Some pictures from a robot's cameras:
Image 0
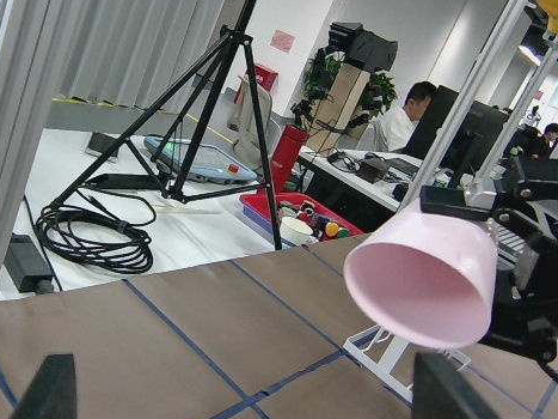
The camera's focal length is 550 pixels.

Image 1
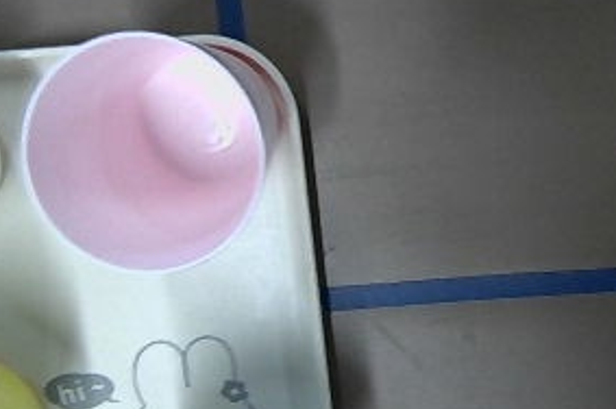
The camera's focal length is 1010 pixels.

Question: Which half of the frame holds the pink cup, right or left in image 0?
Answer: Right

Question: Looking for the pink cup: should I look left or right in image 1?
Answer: Left

